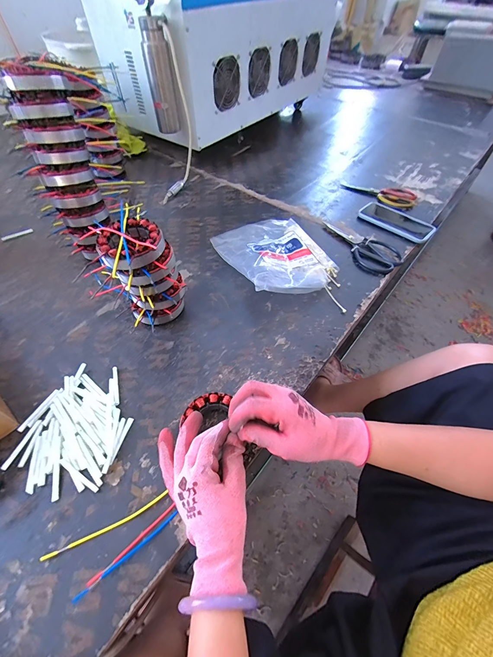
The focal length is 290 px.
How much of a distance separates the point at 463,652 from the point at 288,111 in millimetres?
1536

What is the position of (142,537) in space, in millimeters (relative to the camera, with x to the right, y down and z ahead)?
(-113, 227, 311)

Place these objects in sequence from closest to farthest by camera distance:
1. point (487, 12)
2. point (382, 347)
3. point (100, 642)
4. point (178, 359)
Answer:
point (100, 642), point (178, 359), point (382, 347), point (487, 12)

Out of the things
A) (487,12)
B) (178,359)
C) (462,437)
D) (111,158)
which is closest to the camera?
(462,437)

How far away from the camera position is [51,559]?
0.296 meters

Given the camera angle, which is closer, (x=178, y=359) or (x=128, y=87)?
(x=178, y=359)

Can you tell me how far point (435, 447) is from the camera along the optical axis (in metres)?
0.308

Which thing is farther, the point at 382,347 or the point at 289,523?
the point at 382,347

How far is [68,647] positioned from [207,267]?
53.7 cm

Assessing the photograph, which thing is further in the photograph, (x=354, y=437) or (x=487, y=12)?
(x=487, y=12)

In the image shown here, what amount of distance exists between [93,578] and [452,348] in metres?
0.611

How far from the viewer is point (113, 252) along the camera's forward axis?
369 mm

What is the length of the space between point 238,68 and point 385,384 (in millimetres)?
920

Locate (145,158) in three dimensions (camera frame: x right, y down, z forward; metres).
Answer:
(-0.315, -0.527, 0.887)

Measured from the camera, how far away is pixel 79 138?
48.4cm

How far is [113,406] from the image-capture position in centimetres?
39.5

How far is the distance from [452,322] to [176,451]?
1296 mm

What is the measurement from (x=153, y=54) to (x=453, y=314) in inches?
53.39

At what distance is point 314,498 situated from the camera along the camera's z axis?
2.701 ft

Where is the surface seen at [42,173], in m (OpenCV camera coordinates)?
(-0.349, -0.265, 0.488)

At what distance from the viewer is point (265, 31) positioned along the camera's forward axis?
80.3cm

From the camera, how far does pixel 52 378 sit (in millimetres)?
424

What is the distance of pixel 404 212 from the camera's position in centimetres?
71.1
